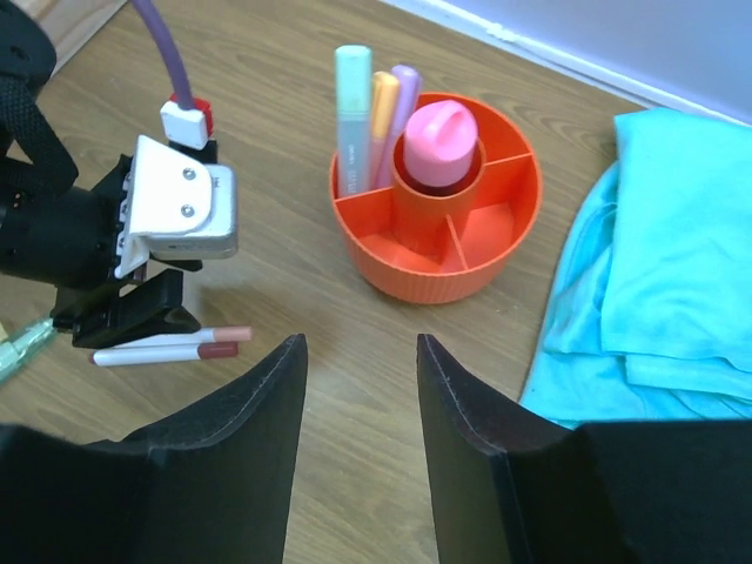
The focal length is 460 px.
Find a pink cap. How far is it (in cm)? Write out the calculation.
Location: (442, 129)
Opposite edges: (441, 101), (441, 187)
Size in pixels = 187 − 101 = 86 px
Real size ≈ 5.0 cm
Depth = focal length × real size / size in pixels = 460 × 5.0 / 86 = 26.7 cm
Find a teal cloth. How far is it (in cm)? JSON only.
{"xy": [646, 340], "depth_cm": 36.0}
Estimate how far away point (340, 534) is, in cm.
34.0
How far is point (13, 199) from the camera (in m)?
0.216
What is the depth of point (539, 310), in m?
0.390
